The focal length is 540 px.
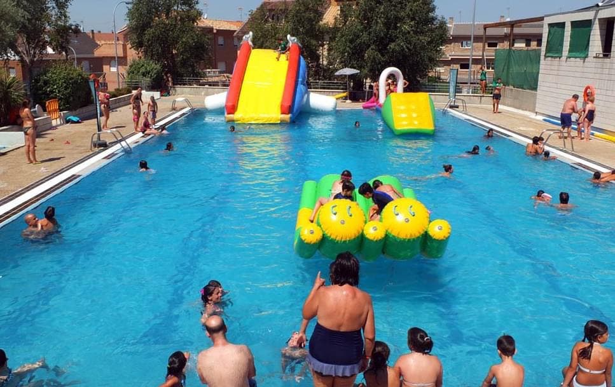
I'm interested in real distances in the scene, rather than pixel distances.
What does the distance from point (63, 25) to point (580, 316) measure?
29.5 m

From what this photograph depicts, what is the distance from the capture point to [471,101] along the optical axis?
87.6 ft

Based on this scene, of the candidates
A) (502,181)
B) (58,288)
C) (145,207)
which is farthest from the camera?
(502,181)

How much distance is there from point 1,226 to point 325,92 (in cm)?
2288

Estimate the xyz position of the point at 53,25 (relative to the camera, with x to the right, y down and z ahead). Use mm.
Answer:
(-13254, -8747, 28312)

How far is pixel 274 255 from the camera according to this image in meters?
7.89

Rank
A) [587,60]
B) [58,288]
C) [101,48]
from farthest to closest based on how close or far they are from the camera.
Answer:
[101,48] > [587,60] > [58,288]

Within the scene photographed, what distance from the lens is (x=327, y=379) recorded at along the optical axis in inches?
145

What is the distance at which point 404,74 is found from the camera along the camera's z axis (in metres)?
28.7

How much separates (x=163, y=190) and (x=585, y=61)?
47.4 ft

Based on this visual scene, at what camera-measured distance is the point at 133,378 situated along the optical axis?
516cm

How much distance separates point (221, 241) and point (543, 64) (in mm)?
17325

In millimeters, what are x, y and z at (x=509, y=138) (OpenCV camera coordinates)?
(6146, -1662, 16516)

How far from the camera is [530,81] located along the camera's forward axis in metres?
22.7

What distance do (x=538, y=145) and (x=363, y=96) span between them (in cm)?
1460

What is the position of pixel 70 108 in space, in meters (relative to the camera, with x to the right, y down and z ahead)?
(-8.42, -3.00, 19.30)

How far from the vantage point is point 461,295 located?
22.2 ft

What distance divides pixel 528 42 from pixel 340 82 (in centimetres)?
3384

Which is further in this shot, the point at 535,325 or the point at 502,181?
the point at 502,181

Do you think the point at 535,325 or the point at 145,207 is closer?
the point at 535,325

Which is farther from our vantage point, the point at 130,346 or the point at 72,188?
the point at 72,188

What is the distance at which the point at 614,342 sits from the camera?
566 cm

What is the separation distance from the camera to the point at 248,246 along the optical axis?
27.0 ft
